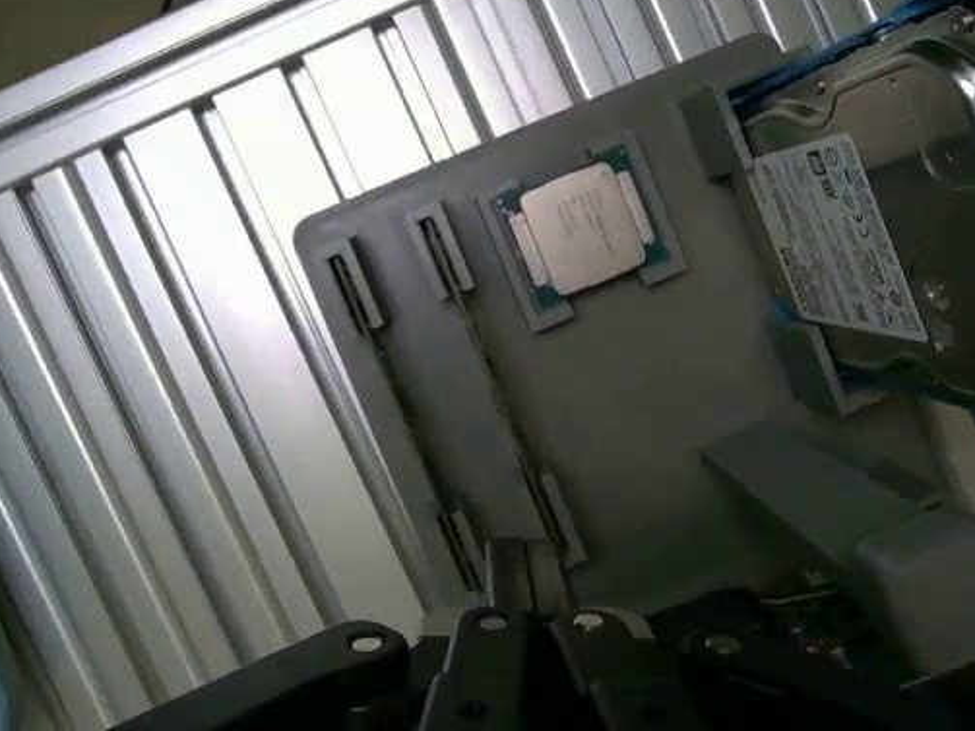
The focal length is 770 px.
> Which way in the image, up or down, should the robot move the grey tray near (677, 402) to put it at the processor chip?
up
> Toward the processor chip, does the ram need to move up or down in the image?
up
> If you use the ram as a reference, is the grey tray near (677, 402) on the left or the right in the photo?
right
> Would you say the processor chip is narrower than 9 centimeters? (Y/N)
Y
